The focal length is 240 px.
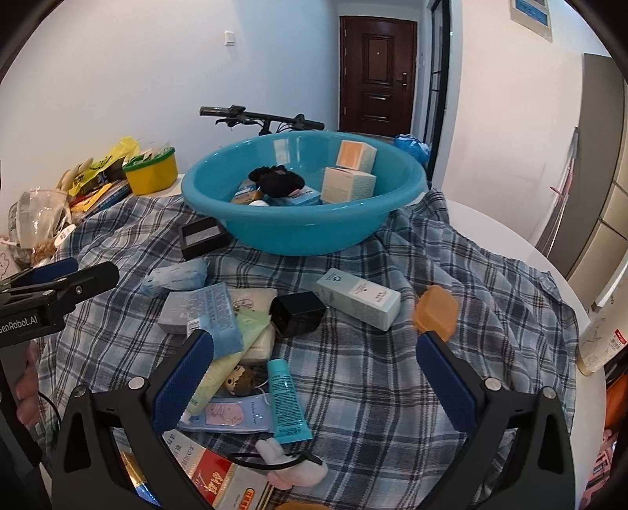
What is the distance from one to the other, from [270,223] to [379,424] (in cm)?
18.9

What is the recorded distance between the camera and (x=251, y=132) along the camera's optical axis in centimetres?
138.1

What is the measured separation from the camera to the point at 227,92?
1023mm

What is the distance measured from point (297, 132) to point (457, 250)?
1.206 feet

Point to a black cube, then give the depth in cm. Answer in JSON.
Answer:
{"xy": [300, 314], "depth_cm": 19.1}

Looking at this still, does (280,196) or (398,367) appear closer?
(398,367)

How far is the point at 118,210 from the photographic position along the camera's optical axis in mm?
360

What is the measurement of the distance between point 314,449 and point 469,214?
461 millimetres

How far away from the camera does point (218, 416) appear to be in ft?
0.495

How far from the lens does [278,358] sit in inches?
7.89

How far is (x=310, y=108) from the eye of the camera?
223.4 centimetres

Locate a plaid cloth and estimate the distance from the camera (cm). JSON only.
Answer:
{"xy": [392, 372], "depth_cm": 18.3}

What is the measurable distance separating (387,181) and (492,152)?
1302 mm

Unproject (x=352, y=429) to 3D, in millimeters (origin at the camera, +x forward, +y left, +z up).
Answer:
(152, -31, -129)

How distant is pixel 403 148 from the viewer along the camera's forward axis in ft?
7.291

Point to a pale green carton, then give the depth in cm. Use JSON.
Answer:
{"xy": [359, 298], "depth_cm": 20.9}

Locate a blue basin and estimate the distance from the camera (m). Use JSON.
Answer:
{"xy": [298, 231], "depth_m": 0.242}

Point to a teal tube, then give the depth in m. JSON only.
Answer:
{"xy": [286, 396], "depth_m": 0.163}

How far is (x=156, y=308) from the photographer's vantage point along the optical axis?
0.236 metres

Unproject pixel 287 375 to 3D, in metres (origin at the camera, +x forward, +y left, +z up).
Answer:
(0.176, 0.020, -0.090)

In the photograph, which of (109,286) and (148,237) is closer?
(109,286)

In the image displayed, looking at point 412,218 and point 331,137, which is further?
point 331,137

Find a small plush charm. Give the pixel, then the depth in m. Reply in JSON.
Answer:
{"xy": [290, 467], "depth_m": 0.103}
